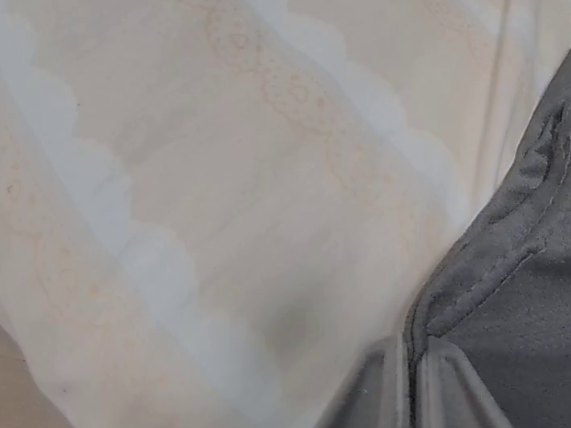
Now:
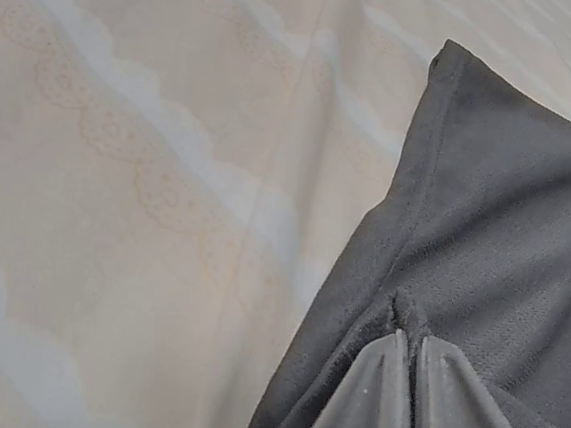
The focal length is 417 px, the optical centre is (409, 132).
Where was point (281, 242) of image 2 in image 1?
[526, 46]
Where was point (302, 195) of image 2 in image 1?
[534, 21]
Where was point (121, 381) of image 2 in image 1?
[431, 114]
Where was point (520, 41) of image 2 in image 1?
out of view
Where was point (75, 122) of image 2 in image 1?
out of view
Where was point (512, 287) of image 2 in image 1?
out of view
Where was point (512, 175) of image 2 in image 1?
out of view
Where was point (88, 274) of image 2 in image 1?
[400, 45]
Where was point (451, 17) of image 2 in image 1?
out of view
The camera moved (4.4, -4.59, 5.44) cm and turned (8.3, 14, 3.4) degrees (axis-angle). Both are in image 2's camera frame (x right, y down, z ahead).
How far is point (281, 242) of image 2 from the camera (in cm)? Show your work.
Match in image 1: (526, 46)
Lens distortion: small
Corrected for the turn = (526, 46) rotated by (-8.3, -14, -3.4) degrees = (417, 106)
Disparity in x = 417 - 281 = 136 px
Pixels from centre = 417 - 409 = 8 px
Depth = (focal length * move right - pixels from centre * move ahead) / disparity = (417 * 4.4 - 8 * 5.44) / 136 = (1834.8 - 43.52) / 136 = 1791.28 / 136 = 13.2 cm
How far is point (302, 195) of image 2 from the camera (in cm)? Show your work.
Match in image 1: (534, 21)
Lens distortion: small
Corrected for the turn = (534, 21) rotated by (-8.3, -14, -3.4) degrees = (422, 83)
Disparity in x = 422 - 302 = 120 px
Pixels from centre = 422 - 409 = 13 px
Depth = (focal length * move right - pixels from centre * move ahead) / disparity = (417 * 4.4 - 13 * 5.44) / 120 = (1834.8 - 70.72) / 120 = 1764.08 / 120 = 14.7 cm
